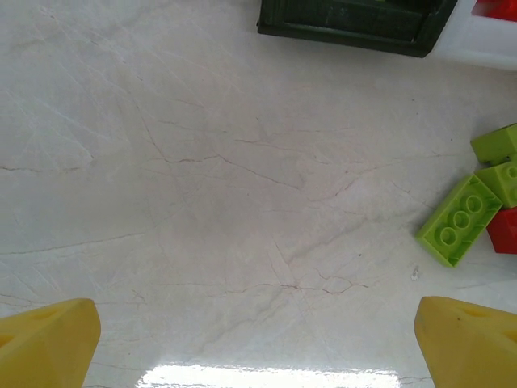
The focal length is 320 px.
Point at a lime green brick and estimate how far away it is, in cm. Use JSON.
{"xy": [469, 208], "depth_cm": 23.2}
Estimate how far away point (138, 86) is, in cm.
21.6
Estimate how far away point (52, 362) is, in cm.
7.3
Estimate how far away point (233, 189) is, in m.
0.216
